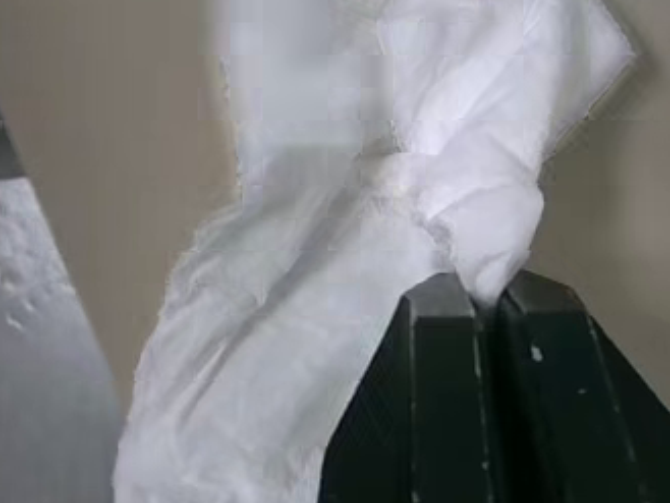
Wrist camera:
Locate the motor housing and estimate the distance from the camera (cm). I don't see any motor housing in this image.
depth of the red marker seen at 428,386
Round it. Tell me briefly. This photo doesn't show any red marker.
In three-dimensional space, how far apart are the surface at 392,499 and the surface at 616,214? Round it. Use a full sentence. The 3D distance between the surface at 392,499 and the surface at 616,214 comes to 6 cm.
How far from the camera would you say the surface at 100,265 is? Round it. Use a full sentence. From the viewpoint of this photo, the surface at 100,265 is 11 cm away.
Locate the crumpled white tissue with one point. 355,180
